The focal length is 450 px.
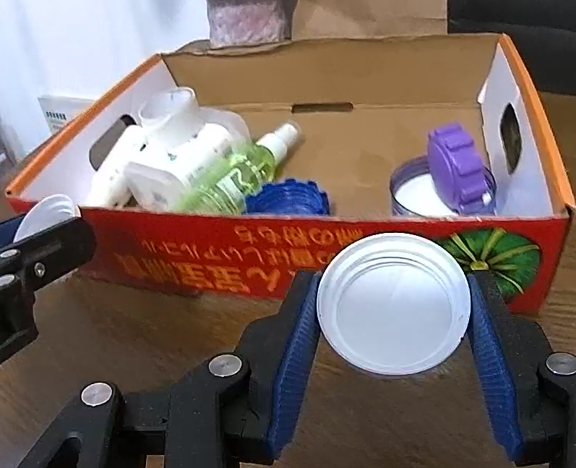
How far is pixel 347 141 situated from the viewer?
1.130 feet

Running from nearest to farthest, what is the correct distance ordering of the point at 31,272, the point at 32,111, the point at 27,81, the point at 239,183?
1. the point at 31,272
2. the point at 239,183
3. the point at 27,81
4. the point at 32,111

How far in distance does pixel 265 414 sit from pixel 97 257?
0.712 feet

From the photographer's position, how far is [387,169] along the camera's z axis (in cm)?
30.7

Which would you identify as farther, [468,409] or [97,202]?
[97,202]

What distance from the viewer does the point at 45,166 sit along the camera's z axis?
284mm

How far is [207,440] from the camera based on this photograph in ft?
0.224

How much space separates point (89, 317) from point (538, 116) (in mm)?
292

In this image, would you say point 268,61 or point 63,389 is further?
point 268,61

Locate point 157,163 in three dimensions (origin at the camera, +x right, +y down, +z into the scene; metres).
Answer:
(-0.092, -0.046, 0.297)

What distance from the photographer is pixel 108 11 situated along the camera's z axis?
2.474 ft

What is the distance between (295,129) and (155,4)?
52.8 centimetres

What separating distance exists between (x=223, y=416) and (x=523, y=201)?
0.190 meters

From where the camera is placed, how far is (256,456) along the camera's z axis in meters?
0.075

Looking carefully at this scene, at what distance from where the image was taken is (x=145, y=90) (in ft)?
1.251

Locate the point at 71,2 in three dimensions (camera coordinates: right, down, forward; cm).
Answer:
(-50.6, -46.5, 79.8)

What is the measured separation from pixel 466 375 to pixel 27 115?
148.5cm

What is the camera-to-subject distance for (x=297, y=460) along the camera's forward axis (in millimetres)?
177

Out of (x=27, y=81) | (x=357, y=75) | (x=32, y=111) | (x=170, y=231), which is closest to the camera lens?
(x=170, y=231)

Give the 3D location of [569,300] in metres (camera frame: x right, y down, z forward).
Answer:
(0.143, 0.040, 0.196)

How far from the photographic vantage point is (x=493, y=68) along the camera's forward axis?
31.0 cm

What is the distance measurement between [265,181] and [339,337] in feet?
0.685
